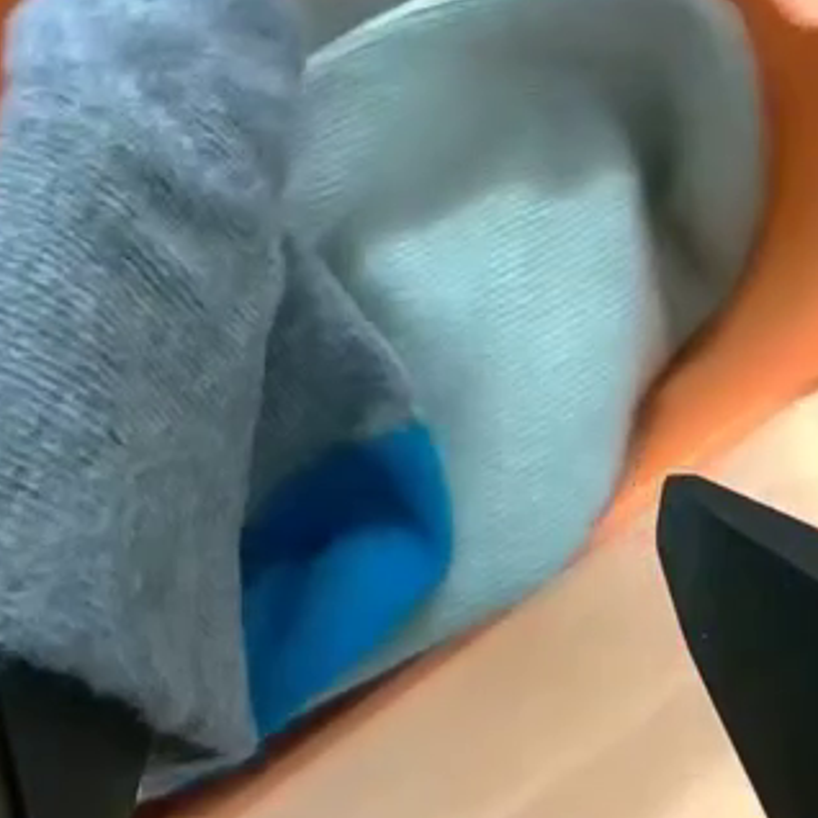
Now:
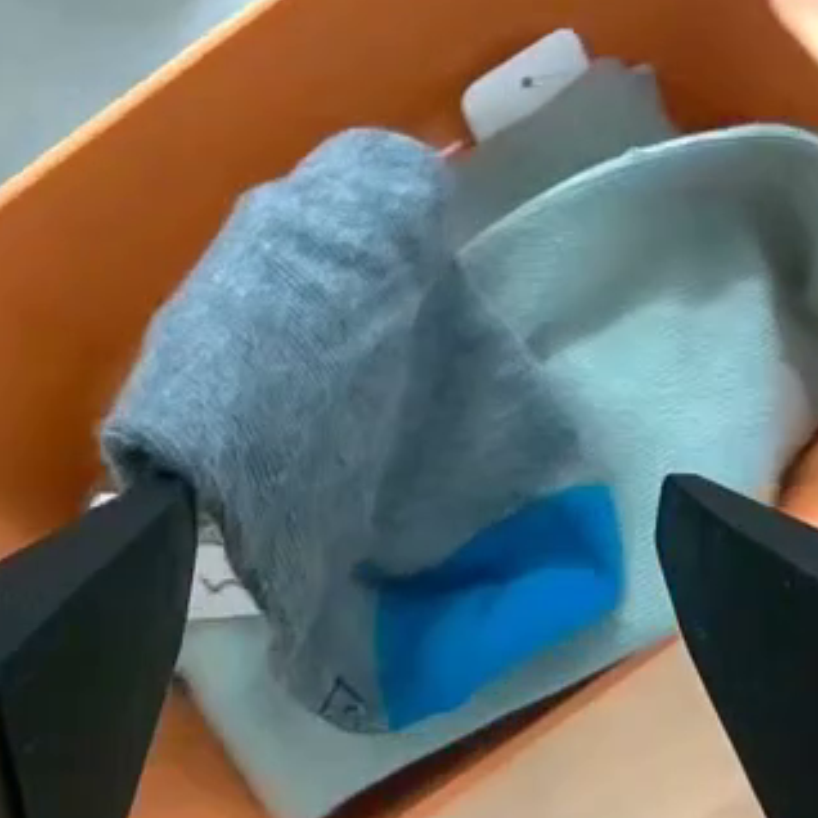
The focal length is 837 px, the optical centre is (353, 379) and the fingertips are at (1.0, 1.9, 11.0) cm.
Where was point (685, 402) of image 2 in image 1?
[530, 319]
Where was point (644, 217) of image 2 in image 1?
[490, 74]
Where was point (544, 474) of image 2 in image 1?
[356, 409]
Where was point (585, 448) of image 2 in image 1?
[410, 373]
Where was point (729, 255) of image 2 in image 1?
[586, 136]
